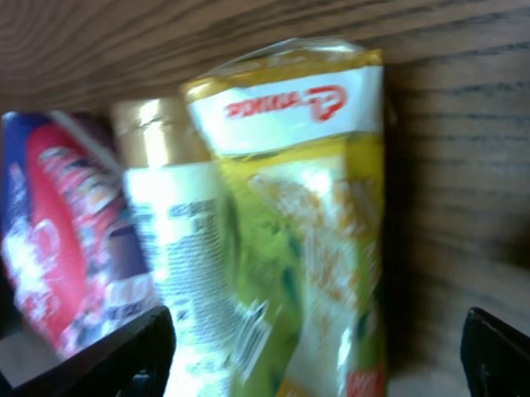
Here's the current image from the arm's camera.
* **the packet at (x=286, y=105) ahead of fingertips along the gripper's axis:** 1.7 centimetres
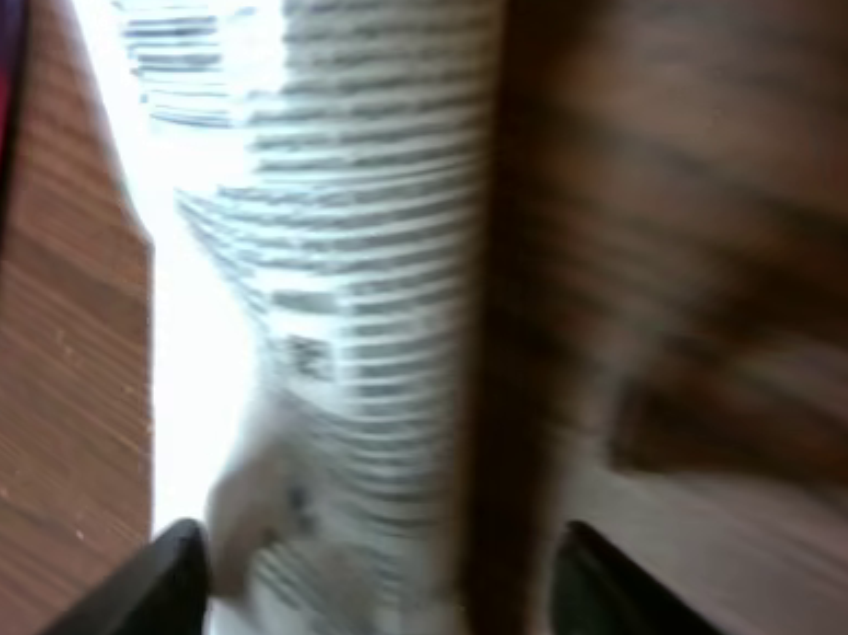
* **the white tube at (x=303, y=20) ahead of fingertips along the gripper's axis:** 1.0 centimetres
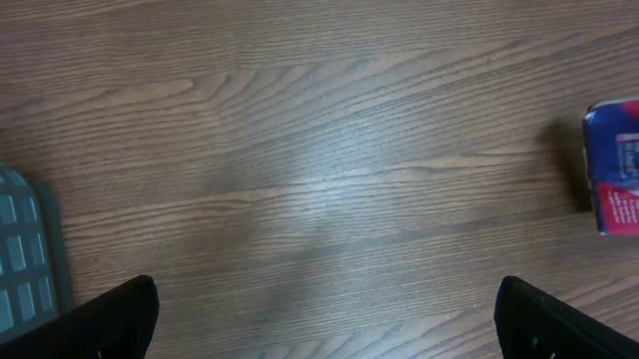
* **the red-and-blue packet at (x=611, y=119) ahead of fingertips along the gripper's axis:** 22.1 centimetres
